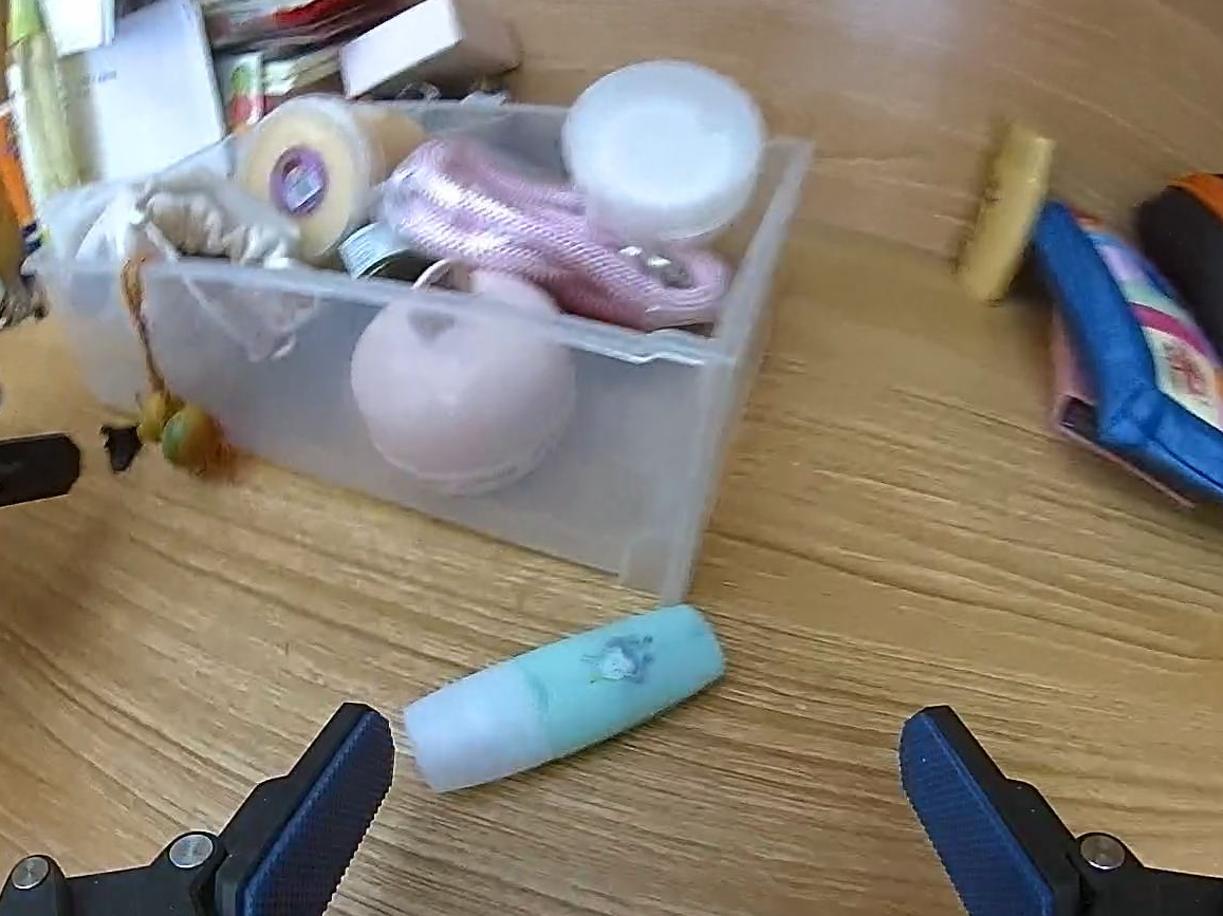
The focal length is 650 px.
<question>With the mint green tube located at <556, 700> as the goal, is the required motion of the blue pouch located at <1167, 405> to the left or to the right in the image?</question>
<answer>left</answer>
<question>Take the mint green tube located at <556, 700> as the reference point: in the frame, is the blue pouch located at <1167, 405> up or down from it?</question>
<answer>up</answer>
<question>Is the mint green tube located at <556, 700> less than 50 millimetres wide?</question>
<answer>yes</answer>
